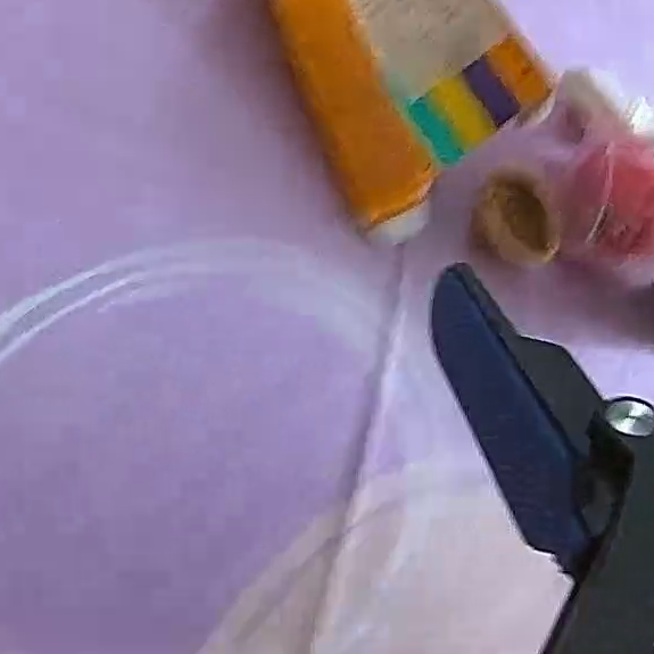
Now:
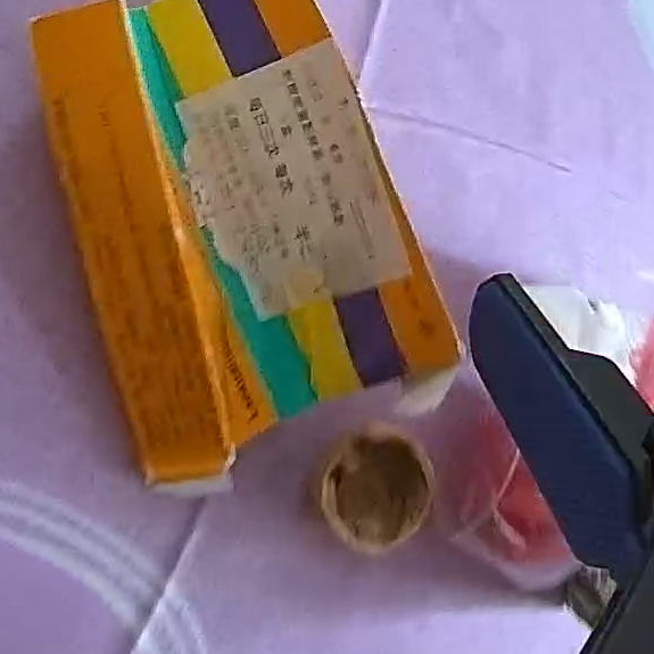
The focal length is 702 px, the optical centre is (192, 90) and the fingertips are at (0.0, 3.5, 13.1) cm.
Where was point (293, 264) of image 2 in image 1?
[426, 56]
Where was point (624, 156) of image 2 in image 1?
[617, 5]
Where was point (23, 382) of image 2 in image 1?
[265, 165]
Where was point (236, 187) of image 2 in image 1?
[377, 10]
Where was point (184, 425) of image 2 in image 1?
[388, 171]
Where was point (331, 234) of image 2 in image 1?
[445, 30]
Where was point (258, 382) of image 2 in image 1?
[424, 141]
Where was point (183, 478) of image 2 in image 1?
[395, 213]
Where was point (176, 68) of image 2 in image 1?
out of view
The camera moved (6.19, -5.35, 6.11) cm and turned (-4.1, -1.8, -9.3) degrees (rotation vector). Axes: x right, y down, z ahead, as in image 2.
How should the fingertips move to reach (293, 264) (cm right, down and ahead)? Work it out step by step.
In image 1: (426, 56)
Lens distortion: small
Corrected for the turn = (426, 56) rotated by (4.1, 1.8, 9.3) degrees = (458, 46)
Parallax in y = 46 - 264 = -218 px
Pixels from centre = 46 - 90 = -44 px
Depth = (focal length * move down - pixels from centre * move ahead) / parallax = (702 * (-5.35) - (-44) * 6.11) / (-218) = (-3755.7 - (-268.84)) / (-218) = -3486.86 / (-218) = 16.0 cm
Right of the camera ≈ 2.4 cm
Down from the camera ≈ 4.1 cm
From the fingertips = (right, down, depth) - fingertips = (2.4, 4.1, 16.0) - (0.0, 3.5, 13.1) = (2.4, 0.6, 2.9) cm
If I closed now, would that point be between the fingertips? no
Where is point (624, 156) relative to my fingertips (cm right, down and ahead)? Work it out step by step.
In image 1: (617, 5)
Lens distortion: too large to triangulate
Estimated depth ≈ 22.7 cm
Right of the camera ≈ 16.3 cm
Down from the camera ≈ 2.5 cm
From the fingertips = (right, down, depth) - fingertips = (16.3, 2.5, 22.7) - (0.0, 3.5, 13.1) = (16.3, -1.0, 9.6) cm
If I closed now, would that point be between the fingertips? no
